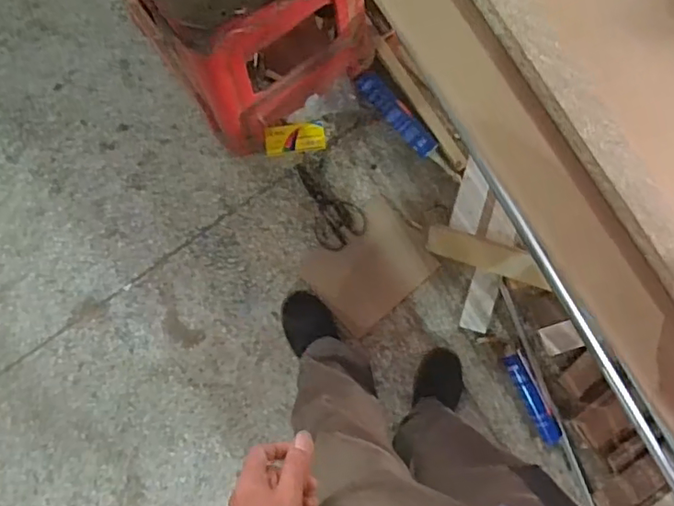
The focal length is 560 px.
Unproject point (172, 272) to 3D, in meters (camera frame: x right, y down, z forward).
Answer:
(-0.357, 0.043, 1.229)

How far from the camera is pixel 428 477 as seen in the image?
98.2 cm

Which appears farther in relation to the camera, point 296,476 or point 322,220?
point 322,220

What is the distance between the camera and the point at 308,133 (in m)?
1.214

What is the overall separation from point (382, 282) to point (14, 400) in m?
0.845

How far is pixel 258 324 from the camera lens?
4.105ft

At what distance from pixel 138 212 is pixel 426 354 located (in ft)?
2.319

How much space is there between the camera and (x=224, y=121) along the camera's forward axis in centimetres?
105.1

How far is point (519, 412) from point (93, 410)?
0.948 meters

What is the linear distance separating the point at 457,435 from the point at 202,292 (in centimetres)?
61.4

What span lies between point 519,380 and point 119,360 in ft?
2.898

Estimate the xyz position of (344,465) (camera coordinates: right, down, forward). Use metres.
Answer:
(0.010, 0.269, 0.710)

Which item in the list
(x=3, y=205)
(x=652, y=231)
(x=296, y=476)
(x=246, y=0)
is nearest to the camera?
(x=652, y=231)

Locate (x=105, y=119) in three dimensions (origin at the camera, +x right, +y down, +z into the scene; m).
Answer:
(-0.498, -0.288, 1.222)

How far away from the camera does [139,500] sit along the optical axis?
1254 millimetres

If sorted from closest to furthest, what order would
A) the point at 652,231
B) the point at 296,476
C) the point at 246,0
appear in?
the point at 652,231 < the point at 296,476 < the point at 246,0

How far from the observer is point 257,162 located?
1.234 meters

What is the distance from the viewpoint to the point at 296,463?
53.9cm

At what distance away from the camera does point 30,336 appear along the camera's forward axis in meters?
1.229

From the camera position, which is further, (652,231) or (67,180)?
(67,180)

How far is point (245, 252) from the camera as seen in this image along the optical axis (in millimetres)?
1240

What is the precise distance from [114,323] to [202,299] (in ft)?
0.640

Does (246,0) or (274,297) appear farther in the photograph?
(274,297)
